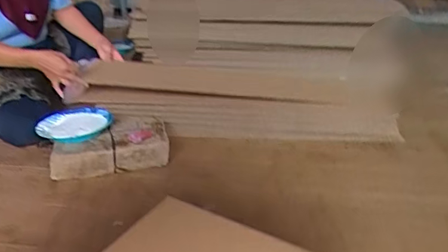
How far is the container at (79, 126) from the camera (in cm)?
127.3
